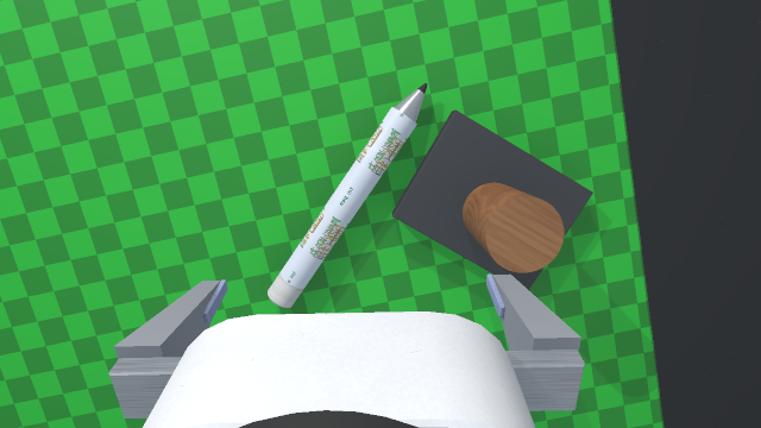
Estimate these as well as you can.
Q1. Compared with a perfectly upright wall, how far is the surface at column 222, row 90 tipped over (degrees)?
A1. 90

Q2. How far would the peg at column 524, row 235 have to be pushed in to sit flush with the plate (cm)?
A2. 5.7

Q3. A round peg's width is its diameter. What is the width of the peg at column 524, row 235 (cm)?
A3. 3.3

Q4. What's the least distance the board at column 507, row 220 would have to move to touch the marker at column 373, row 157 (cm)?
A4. 1.3

